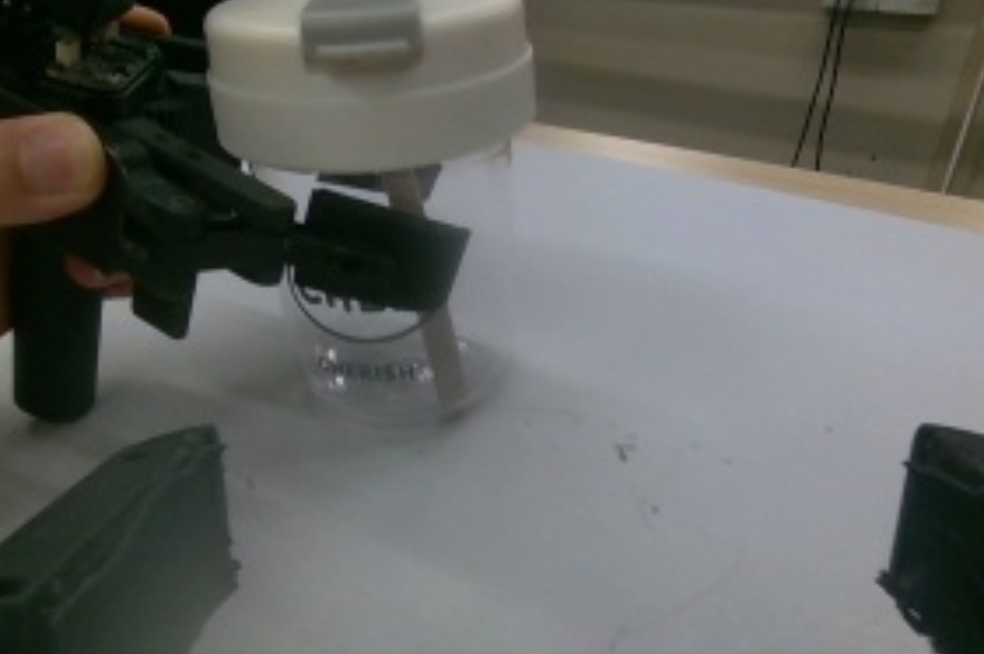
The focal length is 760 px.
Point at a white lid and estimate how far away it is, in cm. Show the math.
Pixel: (404, 113)
Edge pixels: (211, 80), (530, 80)
Size in pixels = 530 - 211 = 319 px
Actual size ≈ 7.4 cm
Distance from the camera = focal length × actual size / size in pixels = 760 × 7.4 / 319 = 17.6 cm
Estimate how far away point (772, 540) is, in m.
0.19
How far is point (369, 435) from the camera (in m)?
0.23
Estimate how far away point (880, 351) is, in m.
0.26
